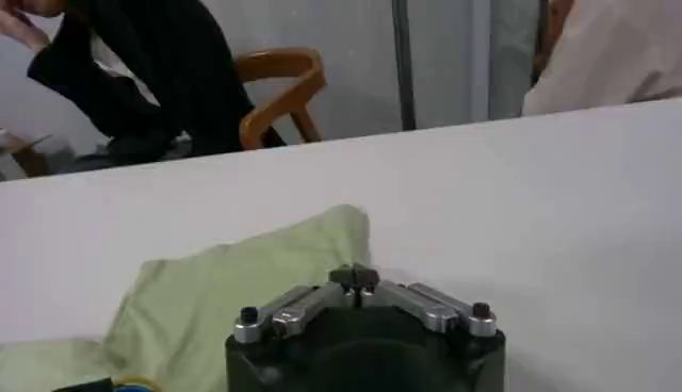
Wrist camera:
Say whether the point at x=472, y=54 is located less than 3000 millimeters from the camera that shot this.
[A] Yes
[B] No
A

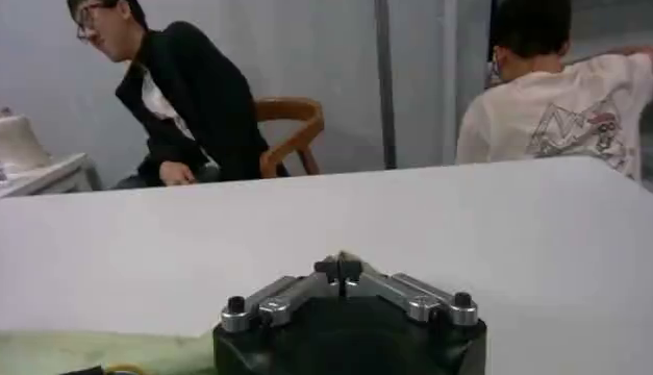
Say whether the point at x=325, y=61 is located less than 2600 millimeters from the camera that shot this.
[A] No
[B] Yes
B

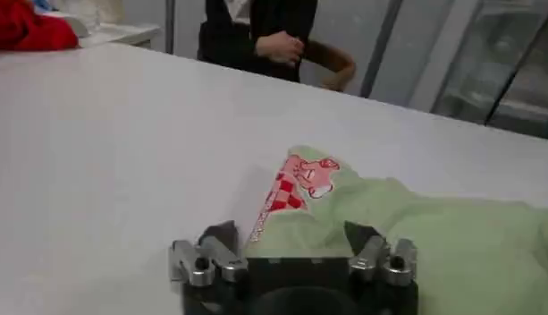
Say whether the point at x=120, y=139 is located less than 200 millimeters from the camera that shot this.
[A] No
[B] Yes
A

